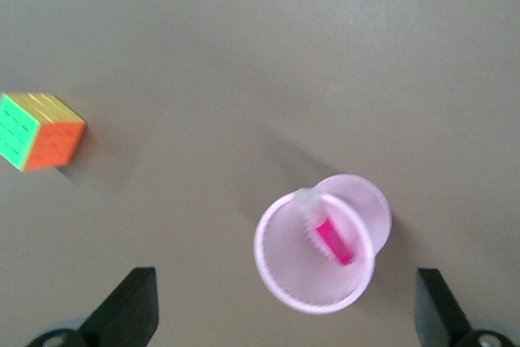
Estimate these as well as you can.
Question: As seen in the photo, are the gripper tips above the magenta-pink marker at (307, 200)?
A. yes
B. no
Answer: B. no

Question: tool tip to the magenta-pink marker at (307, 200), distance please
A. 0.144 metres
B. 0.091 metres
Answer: A. 0.144 metres

